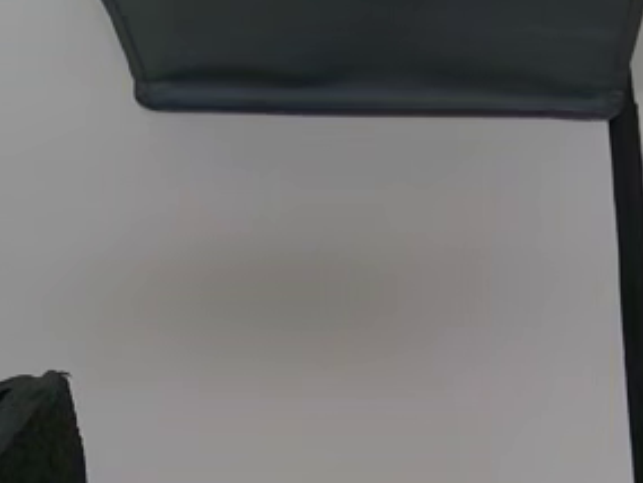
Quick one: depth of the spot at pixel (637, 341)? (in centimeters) about 45.7 centimeters
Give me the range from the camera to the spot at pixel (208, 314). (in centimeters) about 49.3 centimeters
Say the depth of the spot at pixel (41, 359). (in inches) about 19.3 inches
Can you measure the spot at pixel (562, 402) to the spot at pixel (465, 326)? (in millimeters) about 67 millimeters
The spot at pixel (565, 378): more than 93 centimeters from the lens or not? nope
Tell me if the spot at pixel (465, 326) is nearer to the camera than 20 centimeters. nope
